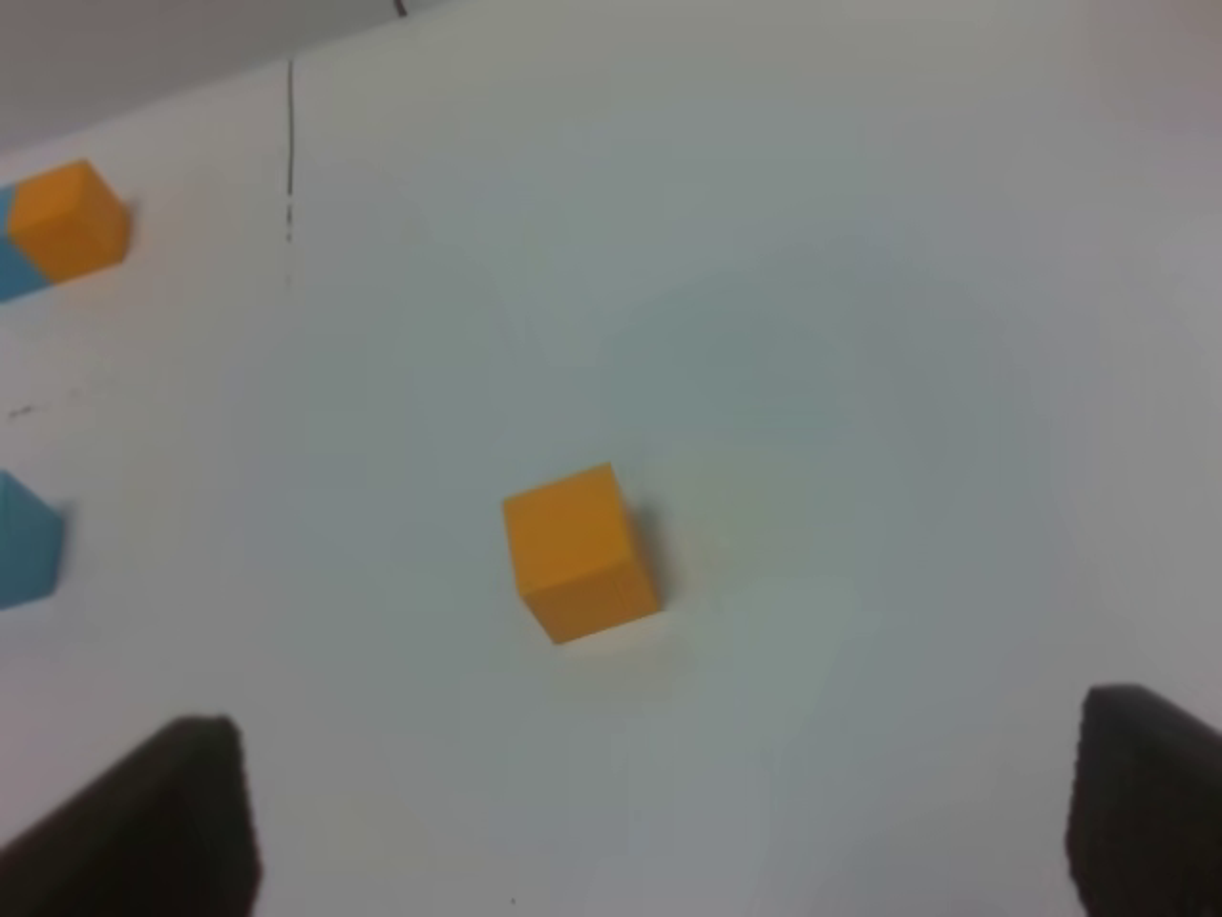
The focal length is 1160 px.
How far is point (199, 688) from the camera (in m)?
0.43
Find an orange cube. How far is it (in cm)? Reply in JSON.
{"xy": [577, 551], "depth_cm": 38.0}
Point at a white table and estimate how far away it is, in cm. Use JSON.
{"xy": [860, 383], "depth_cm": 45.3}
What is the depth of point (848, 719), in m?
0.37
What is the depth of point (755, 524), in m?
0.42
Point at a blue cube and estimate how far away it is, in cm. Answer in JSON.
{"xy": [23, 545], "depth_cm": 46.7}
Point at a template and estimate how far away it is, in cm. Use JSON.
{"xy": [71, 218], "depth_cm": 57.5}
